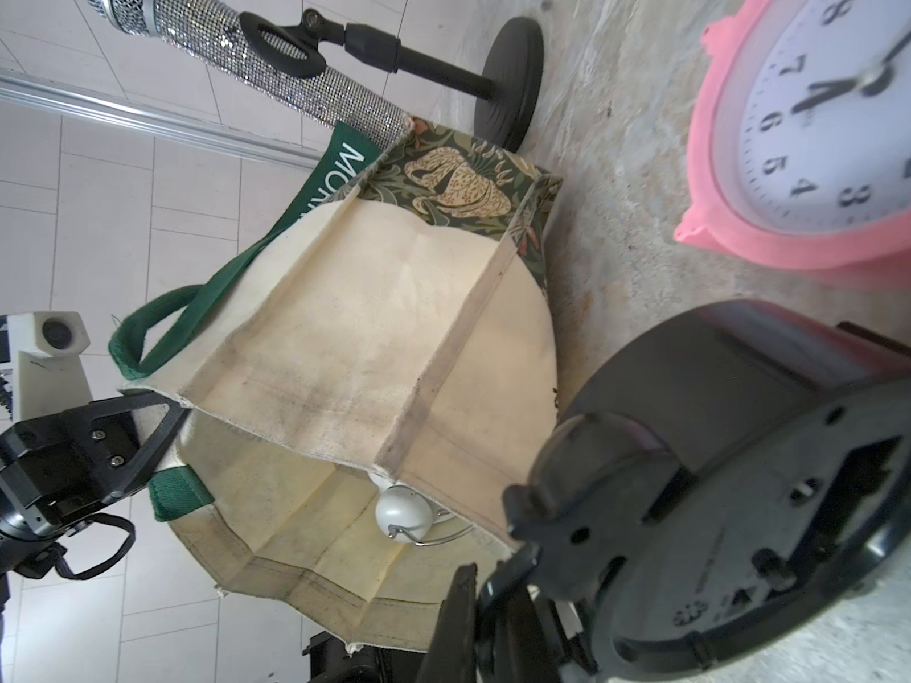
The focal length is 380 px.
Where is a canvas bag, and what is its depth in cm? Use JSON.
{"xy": [372, 354], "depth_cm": 19.2}
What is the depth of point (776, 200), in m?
0.13
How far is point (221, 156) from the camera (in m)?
0.72
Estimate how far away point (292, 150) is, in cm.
74.9
